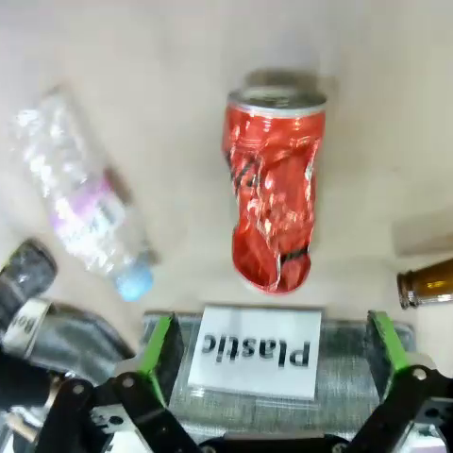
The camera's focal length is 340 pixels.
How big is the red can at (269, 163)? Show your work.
Actual size: about 12.1 cm
Edge pixels: (257, 287), (278, 87)
Apparent size = sqrt((278 - 257)^2 + (287 - 87)^2) = 201 px
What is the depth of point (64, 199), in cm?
21.7
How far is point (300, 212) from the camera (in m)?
0.190
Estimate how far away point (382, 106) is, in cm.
17.5
